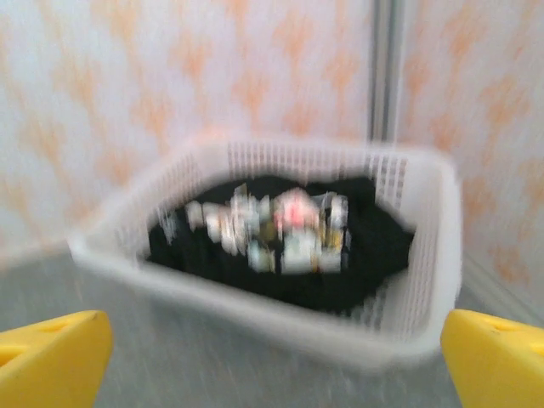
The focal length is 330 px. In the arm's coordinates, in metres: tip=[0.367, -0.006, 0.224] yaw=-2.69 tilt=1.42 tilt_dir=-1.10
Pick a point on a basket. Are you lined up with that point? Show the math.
Basket: pixel (425, 290)
Going straight down, the gripper lands: below the image
Offset right in the image ≈ 0.100 m
Offset up in the image ≈ 0.115 m
Image right, in the arm's axes = (cos(yaw), sin(yaw)) = (cos(-2.69), sin(-2.69)) = (-0.900, -0.436)
Image up, in the arm's axes = (-sin(yaw), cos(yaw)) = (0.436, -0.900)
Move = offset right · image right + offset up · image up = 0.100 · (-0.900, -0.436) + 0.115 · (0.436, -0.900) = (-0.040, -0.147) m
Target = tip + move = (0.367, -0.006) + (-0.040, -0.147) = (0.327, -0.153) m
Distance to move = √((-0.040)² + (-0.147)²) = 0.152 m
Lined up (within 0.02 m)? 0.152 ≥ 0.02, so no
